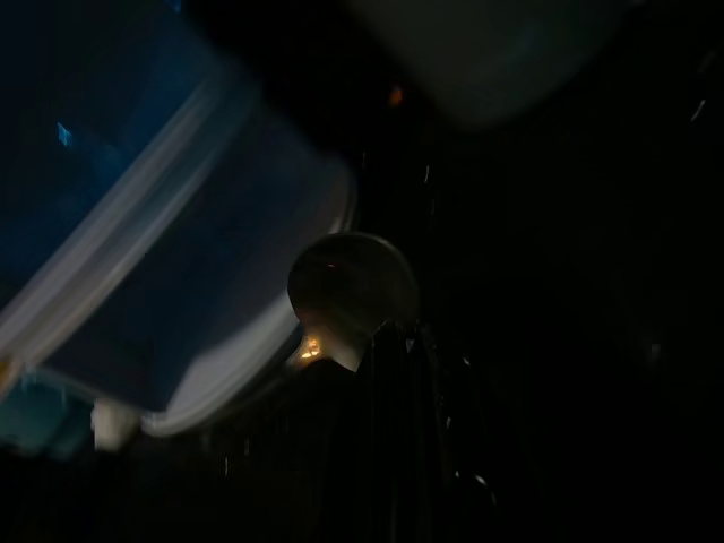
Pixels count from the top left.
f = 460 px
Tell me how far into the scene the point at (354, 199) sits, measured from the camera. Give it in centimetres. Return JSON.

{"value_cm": 29.6}

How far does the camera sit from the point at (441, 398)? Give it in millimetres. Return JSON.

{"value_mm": 78}

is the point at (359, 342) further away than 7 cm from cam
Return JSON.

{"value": true}

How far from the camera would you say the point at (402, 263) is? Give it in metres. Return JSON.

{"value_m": 0.128}

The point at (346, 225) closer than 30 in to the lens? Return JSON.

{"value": true}

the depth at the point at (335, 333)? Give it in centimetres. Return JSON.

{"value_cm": 12.9}

